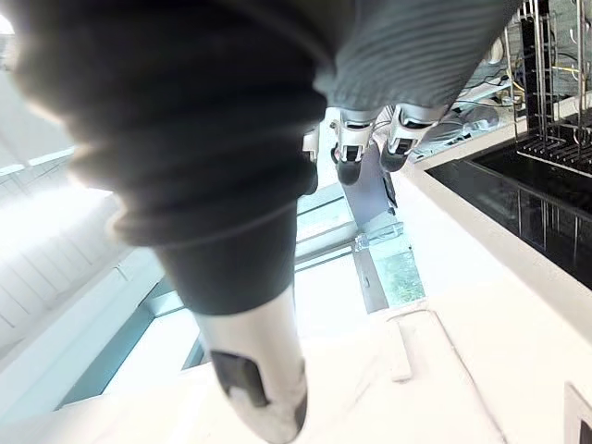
Operator: Not the pixel distance, the real one: how far is the spot at 300,373 from the spot at 477,29? Answer in cm. Return JSON.
Robot: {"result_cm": 9.4}
Operator: Estimate how far from the lens the spot at 477,29 is. Answer in cm. Return JSON.
Robot: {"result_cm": 6.5}
Operator: Depth reading at the spot at 273,405? Answer in cm. Return JSON.
Robot: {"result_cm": 6.6}
Operator: Camera distance of the spot at 290,46? Answer in cm. Return JSON.
Robot: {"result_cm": 5.1}
